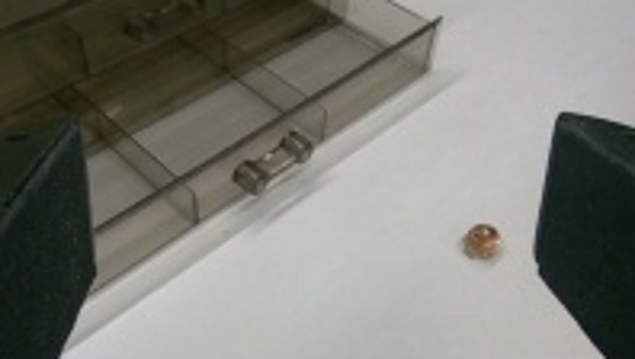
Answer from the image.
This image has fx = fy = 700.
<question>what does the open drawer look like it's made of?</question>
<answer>Clear smoky plastic</answer>
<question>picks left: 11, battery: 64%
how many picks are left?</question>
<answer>There are 11 picks left.</answer>
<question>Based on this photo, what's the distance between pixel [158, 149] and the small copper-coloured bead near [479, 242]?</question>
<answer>It's about 14.1 centimetres.</answer>
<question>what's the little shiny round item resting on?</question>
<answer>The white surface</answer>
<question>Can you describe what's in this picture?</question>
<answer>A smoky see-through drawer with dividers and a handle is pulled open above a white surface, with a small copper-coloured bead lying nearby and two dark gripper fingers at the sides.</answer>
